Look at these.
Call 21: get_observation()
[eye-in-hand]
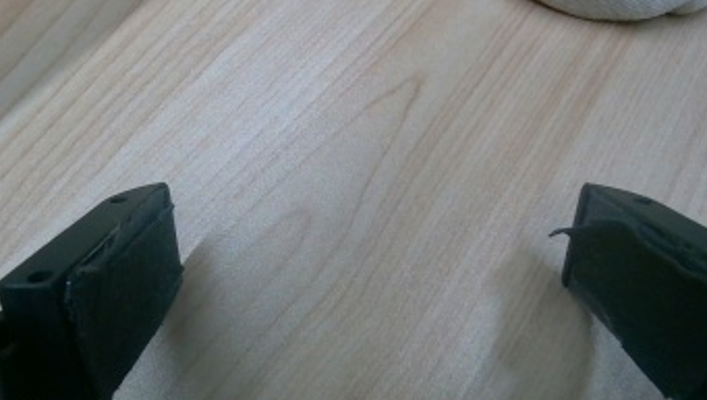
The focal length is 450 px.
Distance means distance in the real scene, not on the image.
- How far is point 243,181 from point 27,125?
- 5.9 centimeters
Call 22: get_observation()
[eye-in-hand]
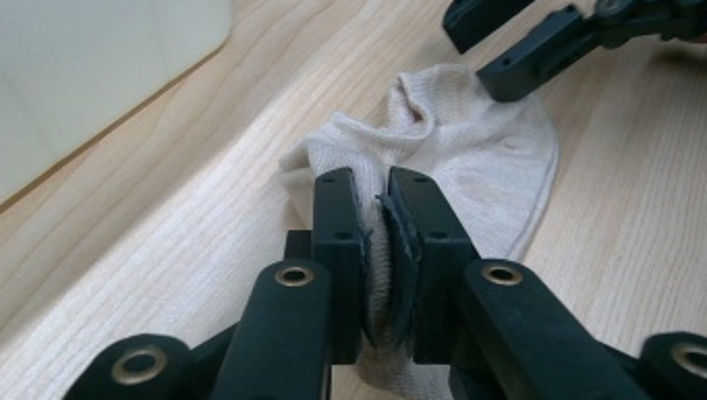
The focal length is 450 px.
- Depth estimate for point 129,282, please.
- 14.5 centimeters
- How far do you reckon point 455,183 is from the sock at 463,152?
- 1.5 centimeters
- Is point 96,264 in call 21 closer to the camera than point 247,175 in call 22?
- Yep
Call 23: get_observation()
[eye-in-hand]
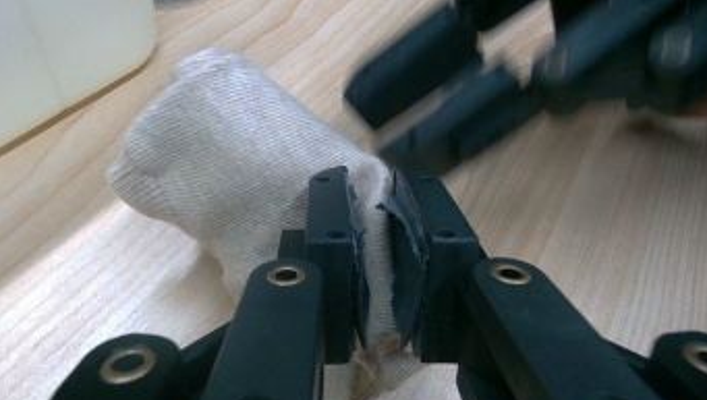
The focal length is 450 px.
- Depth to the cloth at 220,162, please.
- 9.2 centimeters
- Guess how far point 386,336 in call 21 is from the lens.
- 9.4 centimeters
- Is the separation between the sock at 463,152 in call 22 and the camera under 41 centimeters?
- Yep
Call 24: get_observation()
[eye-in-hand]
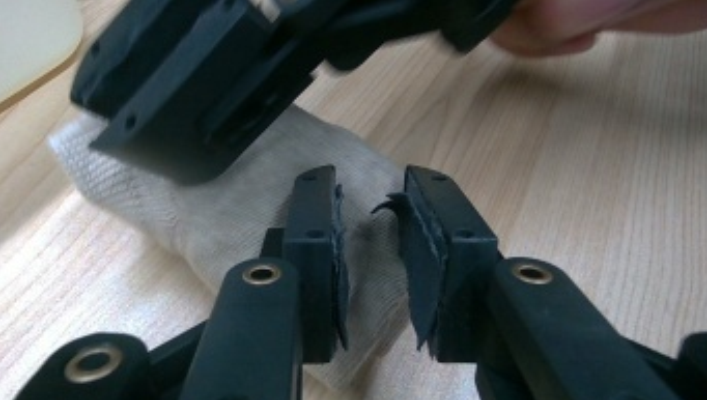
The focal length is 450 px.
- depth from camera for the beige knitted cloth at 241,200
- 9.4 centimeters
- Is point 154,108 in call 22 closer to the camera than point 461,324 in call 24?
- Nope
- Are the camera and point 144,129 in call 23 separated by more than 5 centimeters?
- Yep
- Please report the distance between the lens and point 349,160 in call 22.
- 14.5 centimeters
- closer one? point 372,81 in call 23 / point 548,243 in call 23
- Point 372,81 in call 23
